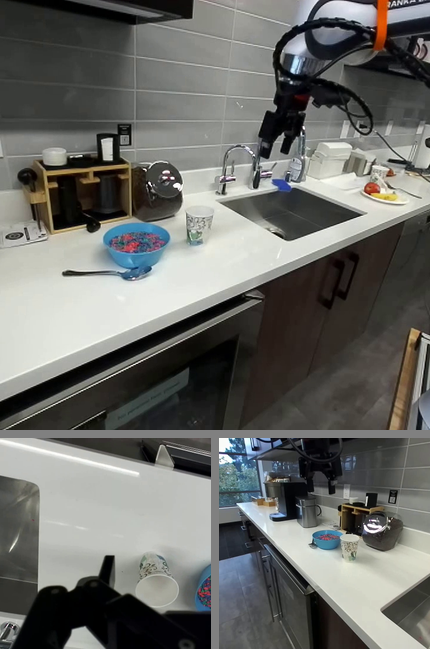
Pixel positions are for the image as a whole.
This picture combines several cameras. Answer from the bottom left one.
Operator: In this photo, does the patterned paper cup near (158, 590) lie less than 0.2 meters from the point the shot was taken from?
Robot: no
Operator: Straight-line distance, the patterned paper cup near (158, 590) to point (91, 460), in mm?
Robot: 306
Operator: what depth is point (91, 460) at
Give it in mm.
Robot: 428
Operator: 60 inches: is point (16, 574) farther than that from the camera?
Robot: no
